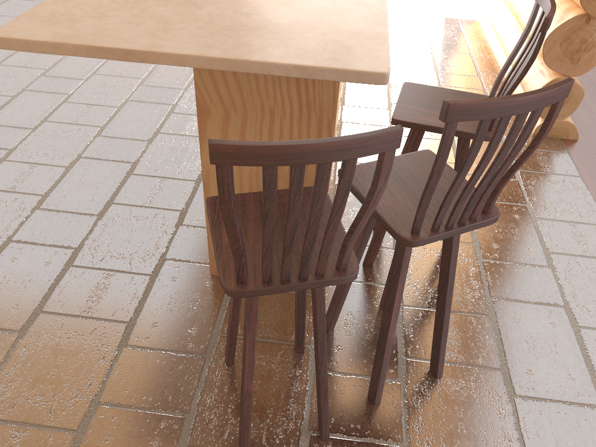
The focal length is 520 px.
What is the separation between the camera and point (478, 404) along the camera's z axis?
2.07 m

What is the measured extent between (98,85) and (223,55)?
3007 mm

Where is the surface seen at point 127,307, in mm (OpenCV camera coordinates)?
(-785, 384, 2373)

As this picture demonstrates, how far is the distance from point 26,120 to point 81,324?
2026mm

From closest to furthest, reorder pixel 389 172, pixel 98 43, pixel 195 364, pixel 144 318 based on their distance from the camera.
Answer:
pixel 389 172
pixel 98 43
pixel 195 364
pixel 144 318

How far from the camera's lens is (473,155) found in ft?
4.33

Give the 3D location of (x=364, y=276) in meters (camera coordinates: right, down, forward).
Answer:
(0.34, 0.27, 2.60)

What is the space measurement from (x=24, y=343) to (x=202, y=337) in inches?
29.4

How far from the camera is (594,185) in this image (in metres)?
3.34

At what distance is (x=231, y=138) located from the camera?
2.05 meters

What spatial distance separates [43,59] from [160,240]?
2.70 metres

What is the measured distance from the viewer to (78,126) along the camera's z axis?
3600 mm

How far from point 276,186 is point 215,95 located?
99cm

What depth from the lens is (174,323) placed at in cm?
231

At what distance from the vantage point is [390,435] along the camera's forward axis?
6.41ft

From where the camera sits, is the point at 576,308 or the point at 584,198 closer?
the point at 576,308

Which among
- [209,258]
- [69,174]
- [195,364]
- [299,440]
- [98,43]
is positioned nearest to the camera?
[98,43]

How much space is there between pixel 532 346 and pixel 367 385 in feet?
2.61

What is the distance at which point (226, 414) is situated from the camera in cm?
199

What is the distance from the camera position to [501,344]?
2312 millimetres

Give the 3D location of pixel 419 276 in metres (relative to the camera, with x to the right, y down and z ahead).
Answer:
(0.62, 0.27, 2.62)

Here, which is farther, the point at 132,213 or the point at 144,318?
the point at 132,213

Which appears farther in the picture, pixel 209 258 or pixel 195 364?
pixel 209 258
